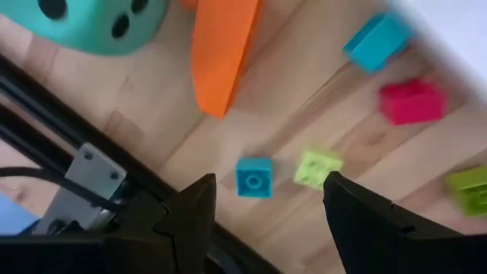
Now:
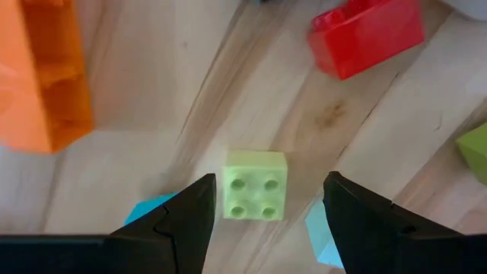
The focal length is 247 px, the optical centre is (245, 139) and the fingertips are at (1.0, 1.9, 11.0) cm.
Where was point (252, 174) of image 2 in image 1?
[321, 160]
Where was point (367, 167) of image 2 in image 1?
[387, 176]
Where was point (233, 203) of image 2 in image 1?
[304, 174]
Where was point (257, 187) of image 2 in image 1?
[322, 168]
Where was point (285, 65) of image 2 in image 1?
[359, 104]
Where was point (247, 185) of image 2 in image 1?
[317, 166]
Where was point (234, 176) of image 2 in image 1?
[311, 158]
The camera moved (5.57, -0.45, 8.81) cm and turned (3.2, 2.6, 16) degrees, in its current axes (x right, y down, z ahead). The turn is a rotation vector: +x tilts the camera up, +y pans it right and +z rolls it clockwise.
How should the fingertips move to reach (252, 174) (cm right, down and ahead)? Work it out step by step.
In image 1: (321, 160)
Lens distortion: small
With the camera's turn undone = (321, 160) rotated by (-3.2, -2.6, -16) degrees = (314, 153)
Disparity in x = 314 - 252 = 62 px
Pixels from centre = 314 - 245 = 69 px
Depth = (focal length × move right - pixels from centre × move ahead) / disparity = (247 × 5.57 - 69 × 8.81) / 62 = (1375.79 - 607.89) / 62 = 767.9 / 62 = 12.4 cm
Right of the camera = (x - centre x) × depth / focal length = (252 - 245) × 12.4 / 247 = 0.4 cm
Down from the camera = (y - centre y) × depth / focal length = (174 - 139) × 12.4 / 247 = 1.8 cm
Offset = (right, down, depth) - fingertips = (0.4, 1.8, 12.4) - (1.0, 1.9, 11.0) = (-0.6, -0.1, 1.4) cm
If I closed now, would that point be between the fingertips? maybe
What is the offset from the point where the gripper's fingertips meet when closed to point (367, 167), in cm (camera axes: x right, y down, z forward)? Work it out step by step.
In image 1: (387, 176)
Lens distortion: small
With the camera's turn undone = (387, 176) rotated by (-3.2, -2.6, -16) degrees = (380, 151)
Disparity in y = 151 - 167 = -16 px
Pixels from centre = 151 - 139 = 12 px
Depth = (focal length × move down - pixels from centre × move ahead) / disparity = (247 × (-0.45) - 12 × 8.81) / (-16) = (-111.15 - 105.72) / (-16) = -216.87 / (-16) = 13.6 cm
Right of the camera = (x - centre x) × depth / focal length = (367 - 245) × 13.6 / 247 = 6.7 cm
Down from the camera = (y - centre y) × depth / focal length = (167 - 139) × 13.6 / 247 = 1.5 cm
Offset = (right, down, depth) - fingertips = (6.7, 1.5, 13.6) - (1.0, 1.9, 11.0) = (5.7, -0.4, 2.6) cm
If I closed now, would that point be between the fingertips? no
